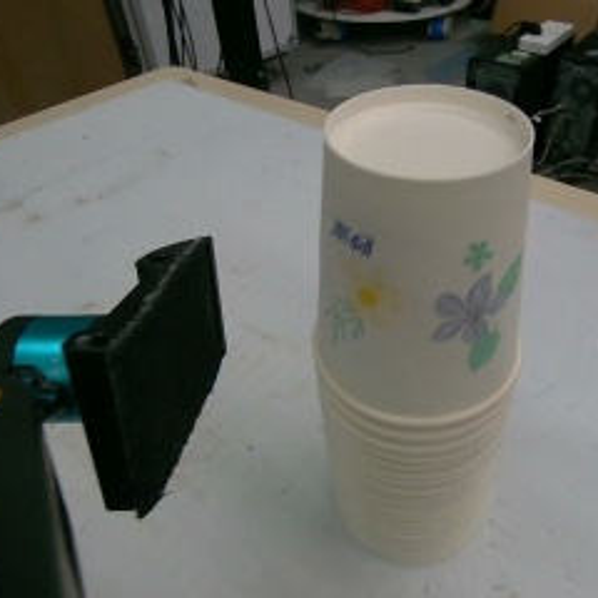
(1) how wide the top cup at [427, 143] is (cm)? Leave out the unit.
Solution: 5.6
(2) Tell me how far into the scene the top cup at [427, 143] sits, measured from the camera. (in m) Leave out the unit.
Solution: 0.137
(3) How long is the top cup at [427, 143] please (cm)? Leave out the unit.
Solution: 9.8
